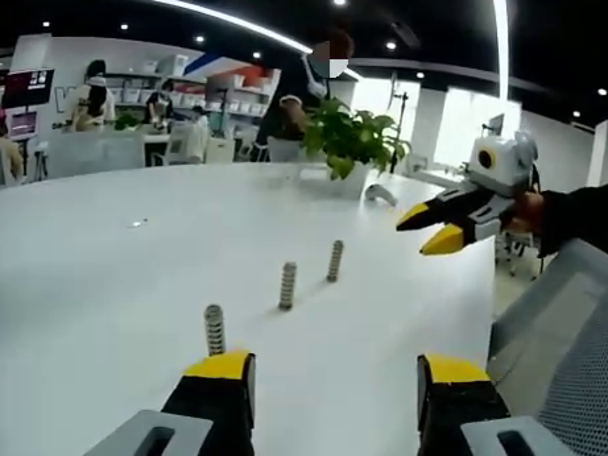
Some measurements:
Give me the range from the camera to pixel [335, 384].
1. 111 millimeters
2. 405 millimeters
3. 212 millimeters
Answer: 3.
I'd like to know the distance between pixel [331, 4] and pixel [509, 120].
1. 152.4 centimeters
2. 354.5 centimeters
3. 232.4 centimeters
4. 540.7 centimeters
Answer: 2.
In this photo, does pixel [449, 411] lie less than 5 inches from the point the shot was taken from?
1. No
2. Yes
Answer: 2.
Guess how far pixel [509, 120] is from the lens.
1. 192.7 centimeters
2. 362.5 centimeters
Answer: 2.
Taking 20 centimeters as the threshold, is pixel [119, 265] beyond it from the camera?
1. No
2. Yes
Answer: 2.
